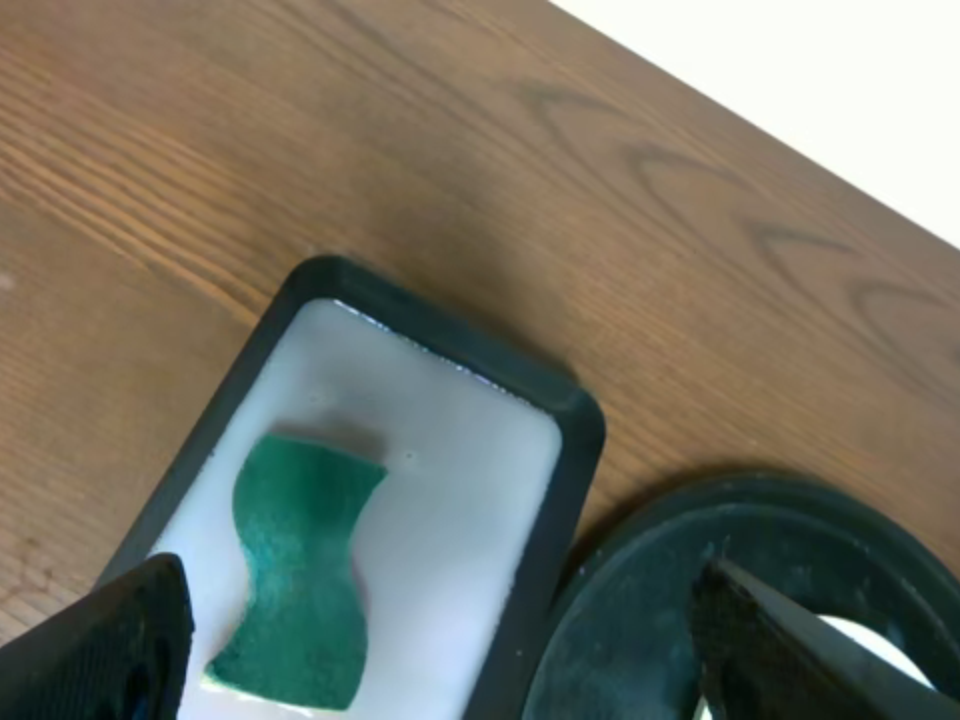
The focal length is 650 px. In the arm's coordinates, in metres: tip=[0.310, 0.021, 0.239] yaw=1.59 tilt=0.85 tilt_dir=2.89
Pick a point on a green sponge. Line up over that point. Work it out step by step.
Green sponge: pixel (297, 571)
Going straight down, the gripper lands at: (296, 597)
Offset right in the picture ≈ 0.000 m
Offset up in the picture ≈ 0.012 m
Picture right, in the arm's axes = (cos(yaw), sin(yaw)) = (cos(1.59), sin(1.59)) = (-0.019, 1.000)
Picture up, in the arm's axes = (-sin(yaw), cos(yaw)) = (-1.000, -0.019)
Move = offset right * picture right + offset up * picture up = 0.000 * (-0.019, 1.000) + 0.012 * (-1.000, -0.019) = (-0.012, 0.000) m
Target = tip + move = (0.310, 0.021) + (-0.012, 0.000) = (0.298, 0.021) m
Length of the move = sqrt((-0.012)^2 + 0.000^2) = 0.012 m
Already lined up (within 0.02 m)? 0.012 < 0.02, so yes
